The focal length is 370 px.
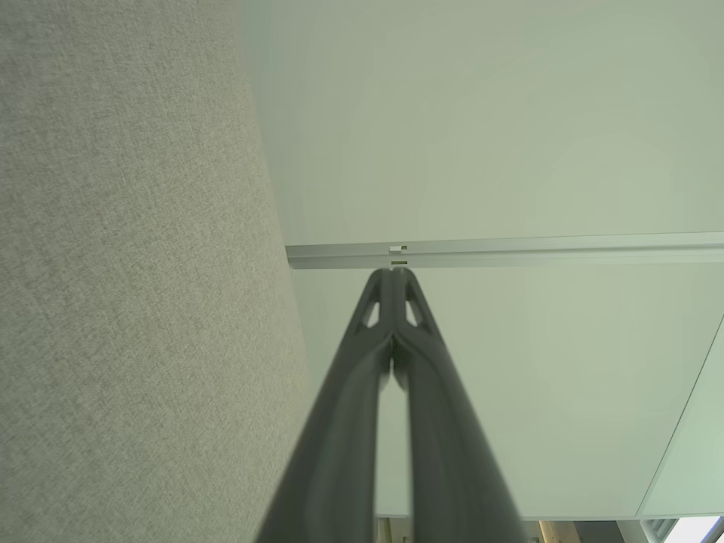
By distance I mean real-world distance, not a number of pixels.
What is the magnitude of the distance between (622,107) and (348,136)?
0.482 m

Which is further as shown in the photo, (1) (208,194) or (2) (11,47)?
(1) (208,194)

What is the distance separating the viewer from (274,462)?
383 millimetres

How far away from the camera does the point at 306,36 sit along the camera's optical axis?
606 millimetres

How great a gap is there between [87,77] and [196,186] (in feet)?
0.305

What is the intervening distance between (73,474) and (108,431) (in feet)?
0.074

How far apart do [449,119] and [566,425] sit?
2.774ft

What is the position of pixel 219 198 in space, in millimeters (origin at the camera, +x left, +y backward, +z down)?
(112, -291, -58)

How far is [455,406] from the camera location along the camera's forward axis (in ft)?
0.213

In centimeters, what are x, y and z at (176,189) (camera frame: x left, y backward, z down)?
(12.0, -23.8, -5.3)

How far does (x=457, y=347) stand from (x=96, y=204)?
80.6 centimetres

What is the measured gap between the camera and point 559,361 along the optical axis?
861 millimetres

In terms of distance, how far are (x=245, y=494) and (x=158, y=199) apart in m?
0.255

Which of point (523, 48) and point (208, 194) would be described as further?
point (523, 48)

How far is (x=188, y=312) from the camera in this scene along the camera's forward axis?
0.248m

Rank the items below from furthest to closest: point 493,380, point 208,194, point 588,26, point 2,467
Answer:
point 493,380 > point 588,26 > point 208,194 > point 2,467

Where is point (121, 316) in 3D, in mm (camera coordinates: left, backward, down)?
(125, -194, 23)

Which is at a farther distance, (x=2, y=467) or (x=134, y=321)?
(x=134, y=321)

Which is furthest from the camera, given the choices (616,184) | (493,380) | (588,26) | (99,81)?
(493,380)

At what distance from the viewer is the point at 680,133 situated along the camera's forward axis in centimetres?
59.8

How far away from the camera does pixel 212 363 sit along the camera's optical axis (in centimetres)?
27.4

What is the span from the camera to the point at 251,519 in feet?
1.079

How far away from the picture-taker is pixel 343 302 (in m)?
0.851
